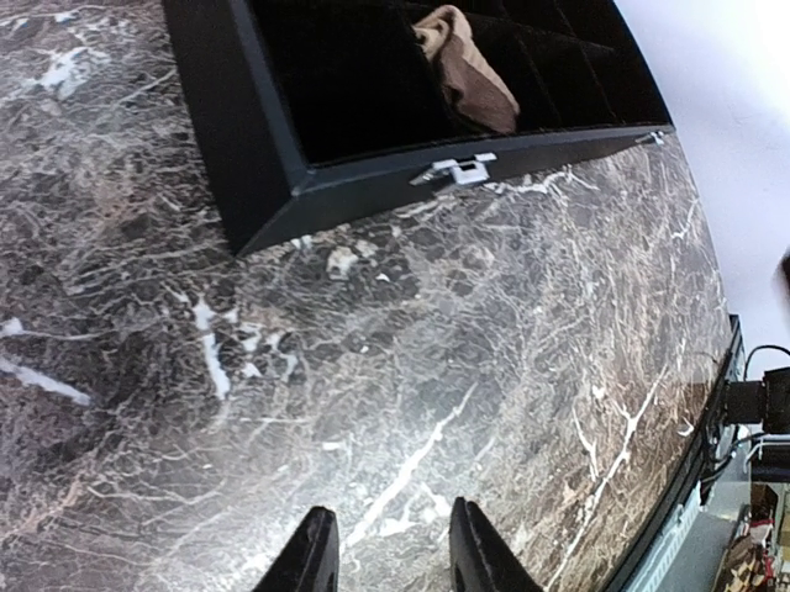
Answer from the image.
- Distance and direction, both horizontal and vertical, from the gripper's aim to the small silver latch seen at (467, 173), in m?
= right 0.025 and up 0.067
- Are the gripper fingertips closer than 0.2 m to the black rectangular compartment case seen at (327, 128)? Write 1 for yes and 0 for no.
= 1
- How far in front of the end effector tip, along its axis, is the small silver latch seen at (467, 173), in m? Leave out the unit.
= 0.078
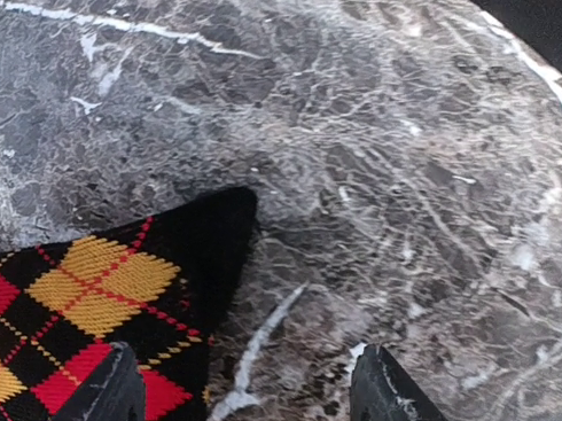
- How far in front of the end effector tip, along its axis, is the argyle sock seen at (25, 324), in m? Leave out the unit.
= 0.038
